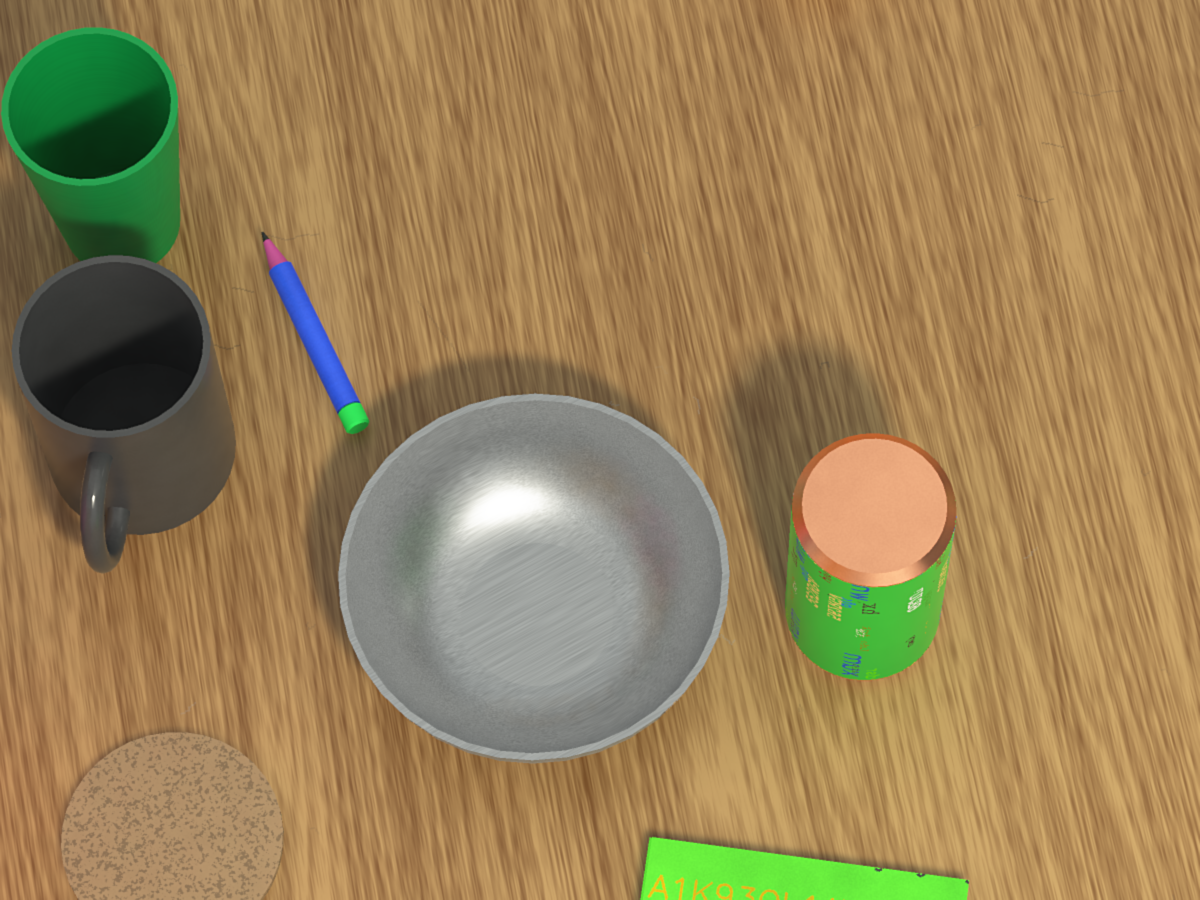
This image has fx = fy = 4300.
the spot at pixel [239, 796] depth estimate:
180 cm
camera range to the can near [868, 555]:
171 cm
the bowl near [534, 578] camera distance:
183 cm
